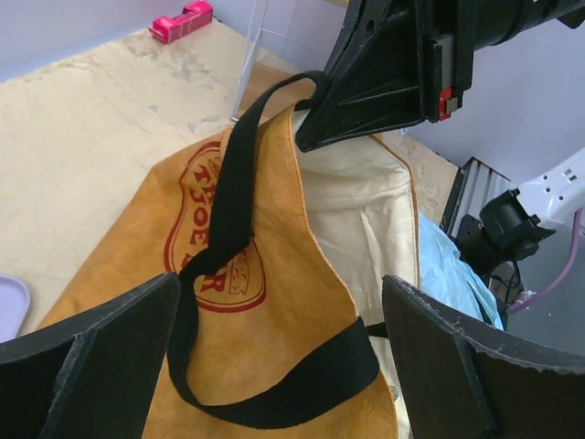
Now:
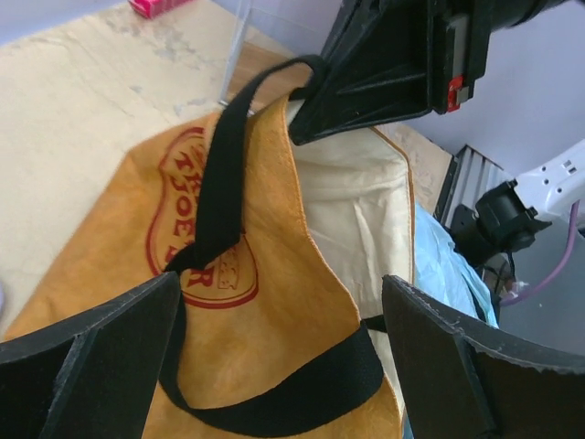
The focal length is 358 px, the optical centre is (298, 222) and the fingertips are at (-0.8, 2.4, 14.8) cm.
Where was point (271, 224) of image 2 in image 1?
[277, 224]
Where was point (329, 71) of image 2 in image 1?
[331, 85]
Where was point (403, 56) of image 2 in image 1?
[398, 71]
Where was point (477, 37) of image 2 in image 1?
[462, 53]
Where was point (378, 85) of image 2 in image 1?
[376, 97]
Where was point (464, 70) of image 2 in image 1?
[453, 83]
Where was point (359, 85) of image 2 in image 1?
[358, 97]
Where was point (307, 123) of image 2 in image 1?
[312, 131]
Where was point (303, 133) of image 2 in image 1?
[308, 140]
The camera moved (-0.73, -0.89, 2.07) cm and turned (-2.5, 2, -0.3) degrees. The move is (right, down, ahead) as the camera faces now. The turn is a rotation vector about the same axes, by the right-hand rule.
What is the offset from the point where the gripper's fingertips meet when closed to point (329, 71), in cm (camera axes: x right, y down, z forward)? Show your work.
In image 1: (331, 85)
Lens distortion: small
Corrected for the turn = (331, 85) rotated by (2.5, -2, 0.3) degrees = (320, 67)
Shift in x = 320 - 329 = -9 px, too small to triangulate
Estimated depth ≈ 18.5 cm
Right of the camera = (x - centre x) × depth / focal length = (329 - 298) × 18.5 / 358 = 1.6 cm
Down from the camera = (y - centre y) × depth / focal length = (71 - 222) × 18.5 / 358 = -7.8 cm
Offset = (right, down, depth) - fingertips = (1.6, -7.8, 18.5) - (-0.8, 2.4, 14.8) = (2.4, -10.2, 3.7) cm
Would closing now pinch that exact spot? no
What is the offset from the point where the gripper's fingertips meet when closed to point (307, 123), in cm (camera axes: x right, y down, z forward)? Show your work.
In image 1: (312, 131)
Lens distortion: small
Corrected for the turn = (312, 131) rotated by (2.5, -2, 0.3) degrees = (300, 114)
Shift in y = 114 - 123 = -9 px, too small to triangulate
Estimated depth ≈ 20.0 cm
Right of the camera = (x - centre x) × depth / focal length = (307 - 298) × 20.0 / 358 = 0.5 cm
Down from the camera = (y - centre y) × depth / focal length = (123 - 222) × 20.0 / 358 = -5.5 cm
Offset = (right, down, depth) - fingertips = (0.5, -5.5, 20.0) - (-0.8, 2.4, 14.8) = (1.3, -7.9, 5.2) cm
Would closing now pinch that exact spot? no
